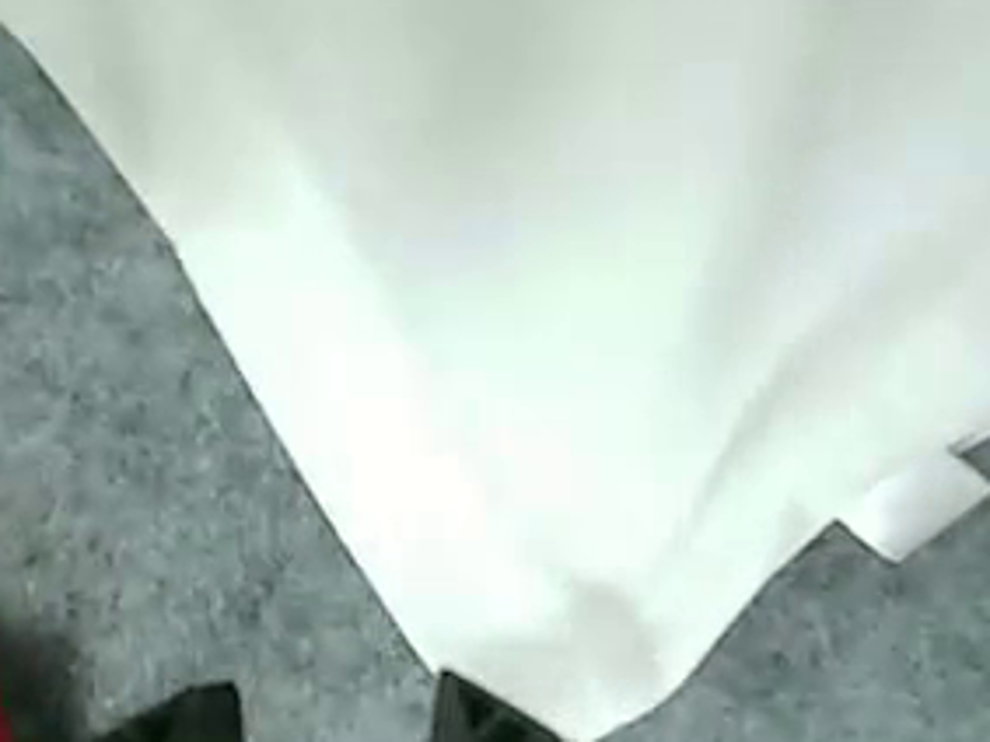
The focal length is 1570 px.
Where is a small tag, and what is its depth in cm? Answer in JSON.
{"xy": [925, 498], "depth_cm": 19.1}
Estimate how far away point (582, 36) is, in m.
0.171
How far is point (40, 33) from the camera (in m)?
0.171
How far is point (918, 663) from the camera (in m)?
0.198
